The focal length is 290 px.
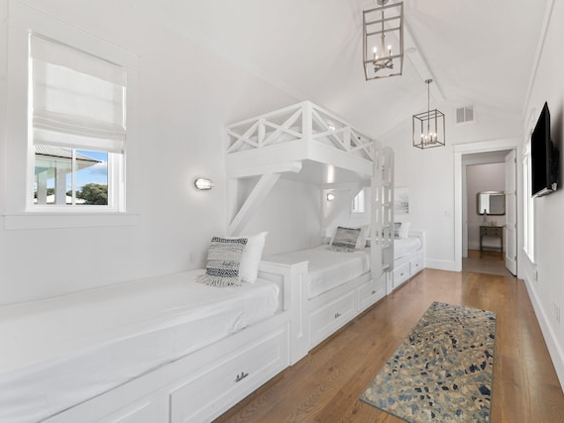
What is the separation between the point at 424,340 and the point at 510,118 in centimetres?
492

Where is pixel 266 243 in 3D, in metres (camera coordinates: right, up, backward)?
(-0.21, -0.42, -3.86)

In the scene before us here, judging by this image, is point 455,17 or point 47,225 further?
point 455,17

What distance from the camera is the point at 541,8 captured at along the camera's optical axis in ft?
8.49

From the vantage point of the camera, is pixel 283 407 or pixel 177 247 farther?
pixel 177 247

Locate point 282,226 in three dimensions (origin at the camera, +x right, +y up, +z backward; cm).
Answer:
(2, -22, -418)

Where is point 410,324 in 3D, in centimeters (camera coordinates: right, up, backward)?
(146, -128, -323)

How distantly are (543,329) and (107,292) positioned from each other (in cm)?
402

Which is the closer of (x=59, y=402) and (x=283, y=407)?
(x=59, y=402)

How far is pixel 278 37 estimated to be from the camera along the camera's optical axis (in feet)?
10.5

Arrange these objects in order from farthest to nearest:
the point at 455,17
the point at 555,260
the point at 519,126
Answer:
the point at 519,126, the point at 455,17, the point at 555,260

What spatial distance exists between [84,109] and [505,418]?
3.61 m

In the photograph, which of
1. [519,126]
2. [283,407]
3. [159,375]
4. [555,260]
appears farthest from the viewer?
[519,126]

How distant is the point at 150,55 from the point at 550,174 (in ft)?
10.9

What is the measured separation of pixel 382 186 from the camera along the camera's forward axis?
4.05m

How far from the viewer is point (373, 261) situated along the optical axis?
391cm

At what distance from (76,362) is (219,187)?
7.05ft

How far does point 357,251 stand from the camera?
4288 mm

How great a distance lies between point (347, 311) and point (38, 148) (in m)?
3.21

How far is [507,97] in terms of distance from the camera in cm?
474

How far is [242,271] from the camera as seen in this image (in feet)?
8.27

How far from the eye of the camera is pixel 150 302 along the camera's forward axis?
1.93m

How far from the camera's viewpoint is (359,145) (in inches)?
137
